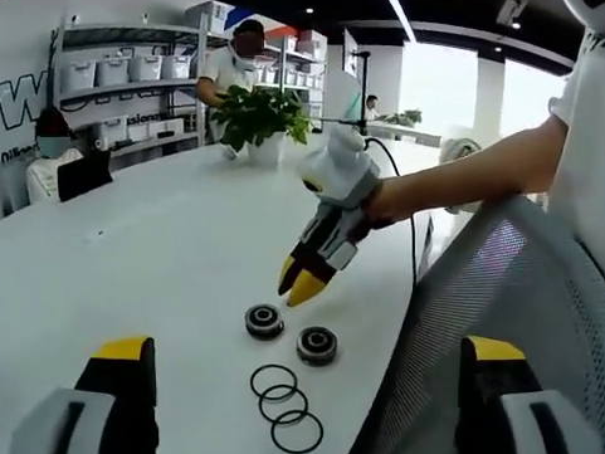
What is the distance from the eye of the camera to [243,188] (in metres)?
0.73

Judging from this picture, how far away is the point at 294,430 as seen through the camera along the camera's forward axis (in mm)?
179

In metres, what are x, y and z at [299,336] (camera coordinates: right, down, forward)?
(-0.004, 0.113, 0.259)

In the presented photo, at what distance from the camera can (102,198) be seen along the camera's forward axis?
25.70 inches

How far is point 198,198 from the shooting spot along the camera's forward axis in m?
0.65

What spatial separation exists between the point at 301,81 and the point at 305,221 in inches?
165.23

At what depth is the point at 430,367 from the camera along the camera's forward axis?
0.728ft

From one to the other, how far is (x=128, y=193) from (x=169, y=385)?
68.2 centimetres

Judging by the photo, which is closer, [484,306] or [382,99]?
[484,306]

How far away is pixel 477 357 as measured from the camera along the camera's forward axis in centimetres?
7.5

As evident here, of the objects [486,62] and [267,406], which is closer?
[267,406]

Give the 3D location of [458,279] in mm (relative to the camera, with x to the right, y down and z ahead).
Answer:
(186, 65, 276)

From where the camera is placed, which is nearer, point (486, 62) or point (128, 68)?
point (128, 68)

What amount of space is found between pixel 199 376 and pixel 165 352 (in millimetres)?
52

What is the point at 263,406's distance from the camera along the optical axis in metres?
0.20

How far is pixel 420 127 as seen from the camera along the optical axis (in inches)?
186.39

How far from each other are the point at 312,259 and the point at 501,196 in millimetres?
247

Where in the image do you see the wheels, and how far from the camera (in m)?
(263, 322), 0.274 m

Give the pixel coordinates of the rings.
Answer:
(284, 403)
